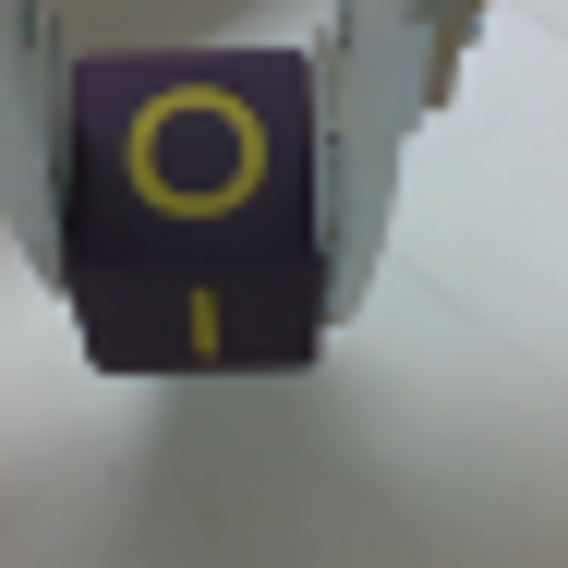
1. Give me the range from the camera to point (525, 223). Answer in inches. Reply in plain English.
The camera is 10.3 in from point (525, 223).
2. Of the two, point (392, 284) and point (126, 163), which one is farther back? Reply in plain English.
My answer is point (392, 284).
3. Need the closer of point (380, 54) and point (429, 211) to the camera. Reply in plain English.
Point (380, 54) is the nearer one.
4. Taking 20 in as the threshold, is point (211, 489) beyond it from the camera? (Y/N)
N
